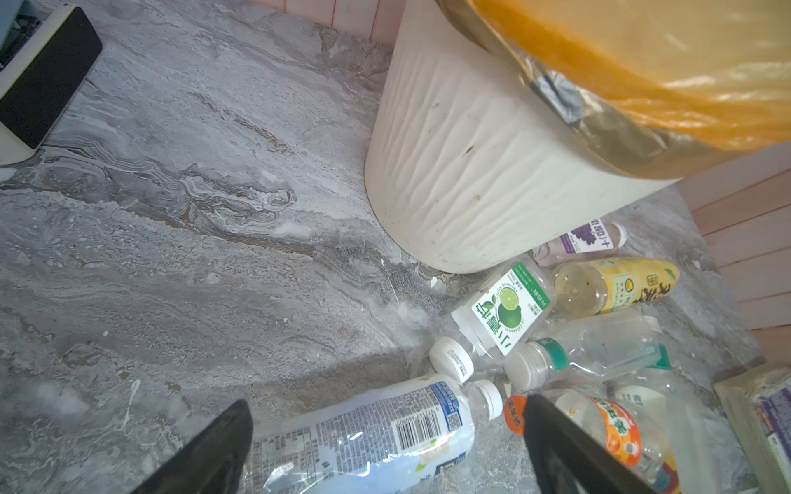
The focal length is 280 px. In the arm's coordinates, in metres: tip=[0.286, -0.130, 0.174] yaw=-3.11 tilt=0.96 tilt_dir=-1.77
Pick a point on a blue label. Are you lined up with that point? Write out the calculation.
Blue label: at (449, 402)
Spot straight below the gripper: (332, 408)
Error right in the picture ~ 0.084 m
Error up in the picture ~ 0.002 m
Picture right, in the arm's axes = (cos(yaw), sin(yaw)) = (cos(-3.11), sin(-3.11)) = (-1.000, -0.032)
Picture up, in the arm's axes = (-sin(yaw), cos(yaw)) = (0.032, -1.000)
Move = error right * picture right + error up * picture up = 0.084 * (-1.000, -0.032) + 0.002 * (0.032, -1.000) = (-0.084, -0.005) m
Goal = tip + move = (0.286, -0.130) + (-0.084, -0.005) = (0.202, -0.135) m
Length of the move = sqrt((-0.084)**2 + (-0.005)**2) = 0.084 m
Lined up (within 0.02 m)? 0.084 >= 0.02, so no
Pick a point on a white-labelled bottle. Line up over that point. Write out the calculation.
White-labelled bottle: at (594, 241)
Spot straight below the gripper: (332, 408)
Error right in the picture ~ 0.333 m
Error up in the picture ~ 0.178 m
Picture right, in the arm's axes = (cos(yaw), sin(yaw)) = (cos(-3.11), sin(-3.11)) = (-1.000, -0.032)
Picture up, in the arm's axes = (-sin(yaw), cos(yaw)) = (0.032, -1.000)
Move = error right * picture right + error up * picture up = 0.333 * (-1.000, -0.032) + 0.178 * (0.032, -1.000) = (-0.327, -0.189) m
Goal = tip + move = (0.286, -0.130) + (-0.327, -0.189) = (-0.041, -0.319) m
Length of the move = sqrt((-0.327)**2 + (-0.189)**2) = 0.378 m
Lined up already (within 0.02 m)? 0.378 >= 0.02, so no
